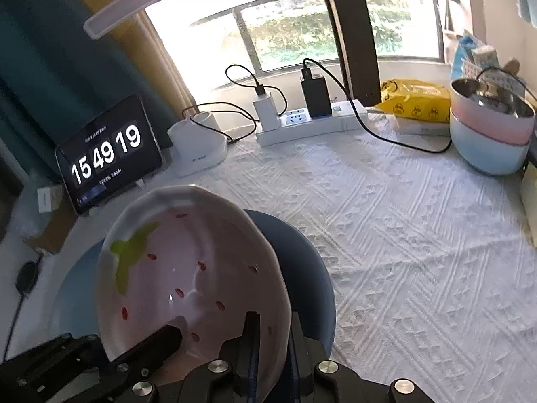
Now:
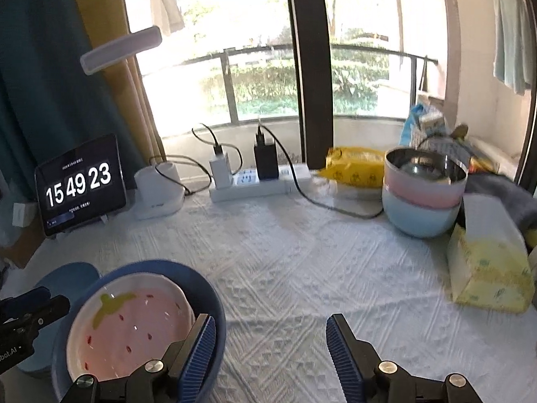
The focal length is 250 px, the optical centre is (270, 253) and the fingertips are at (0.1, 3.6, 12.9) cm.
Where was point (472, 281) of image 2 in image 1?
out of view
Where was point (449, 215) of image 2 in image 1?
[522, 152]
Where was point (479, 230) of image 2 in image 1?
out of view
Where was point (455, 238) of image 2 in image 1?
[531, 177]
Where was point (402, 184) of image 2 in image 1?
[474, 115]
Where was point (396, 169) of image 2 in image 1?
[466, 100]
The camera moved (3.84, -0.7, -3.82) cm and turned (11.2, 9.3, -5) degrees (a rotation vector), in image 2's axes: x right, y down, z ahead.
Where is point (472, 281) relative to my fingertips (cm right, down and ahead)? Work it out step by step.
In image 1: out of view, so can't triangulate
Estimated depth ≈ 19.3 cm
Right of the camera ≈ 20.8 cm
Down from the camera ≈ 2.9 cm
Offset = (right, down, depth) - fingertips = (20.8, 2.9, 19.3) - (0.1, 3.6, 12.9) = (20.7, -0.7, 6.4) cm
Between the fingers? no
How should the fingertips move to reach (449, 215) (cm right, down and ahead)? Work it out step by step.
In image 1: (522, 152)
Lens distortion: too large to triangulate
Estimated depth ≈ 24.6 cm
Right of the camera ≈ 21.9 cm
Down from the camera ≈ -4.6 cm
Offset = (right, down, depth) - fingertips = (21.9, -4.6, 24.6) - (0.1, 3.6, 12.9) = (21.8, -8.2, 11.7) cm
Between the fingers? no
